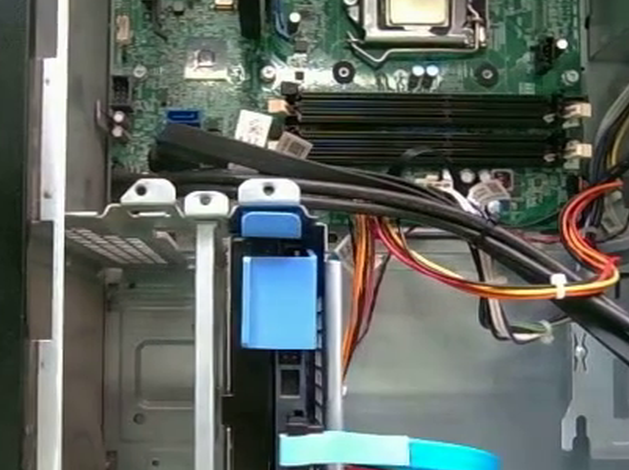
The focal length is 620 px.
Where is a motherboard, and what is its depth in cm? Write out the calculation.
Position in the image: (372, 41)
Endpoints: (113, 75), (581, 75)
Span in the image = 581 - 113 = 468 px
Real span ~ 24.1 cm
Distance = focal length * real span / span in the image = 620 * 24.1 / 468 = 31.9 cm
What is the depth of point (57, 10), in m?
0.167
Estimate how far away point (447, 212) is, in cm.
25.5
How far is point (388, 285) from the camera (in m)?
0.334
